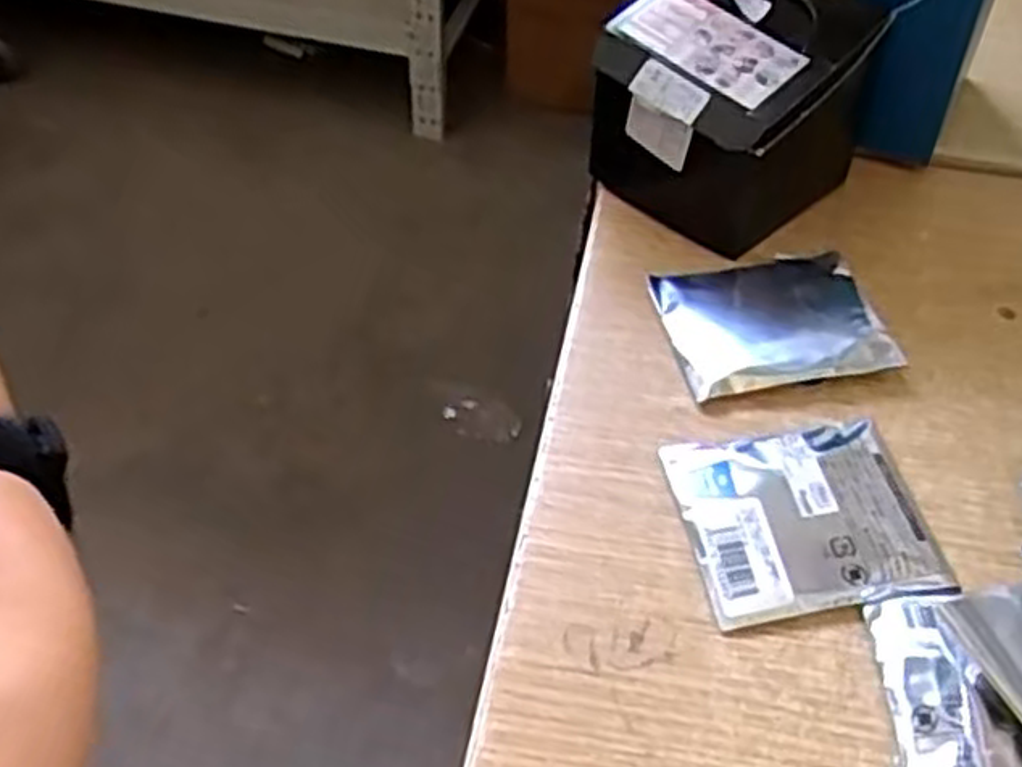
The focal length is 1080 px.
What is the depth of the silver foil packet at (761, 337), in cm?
39.9
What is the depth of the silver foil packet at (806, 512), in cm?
33.5
